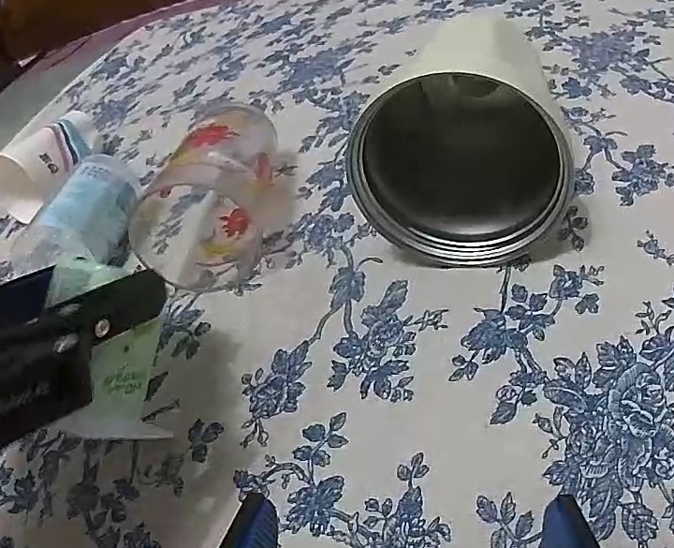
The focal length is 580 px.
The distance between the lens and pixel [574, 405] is 7 inches.
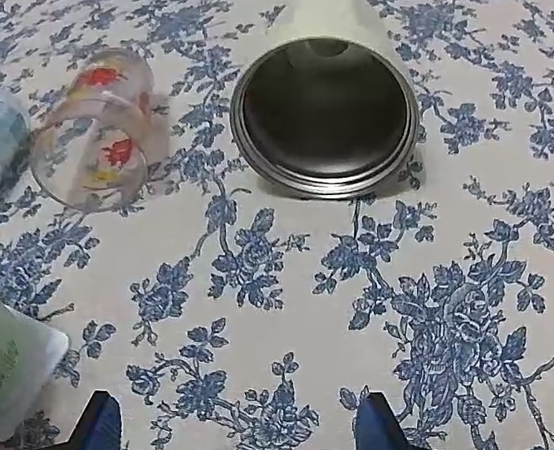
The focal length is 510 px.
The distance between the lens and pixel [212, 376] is 8 inches.
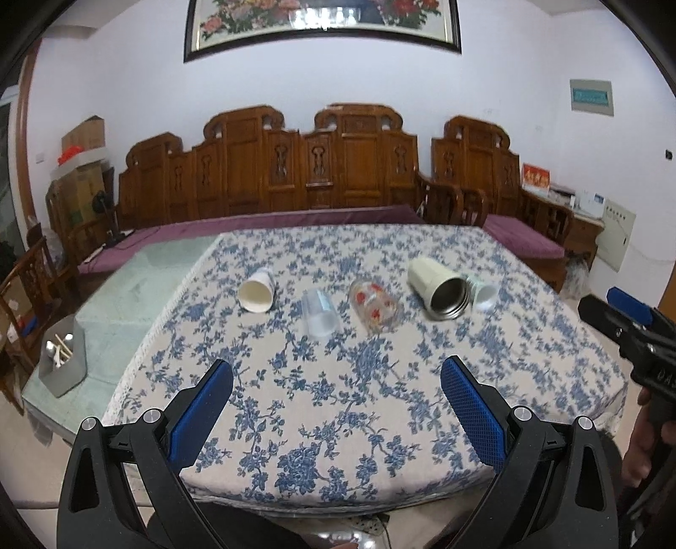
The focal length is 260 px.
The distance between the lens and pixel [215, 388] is 4 inches.
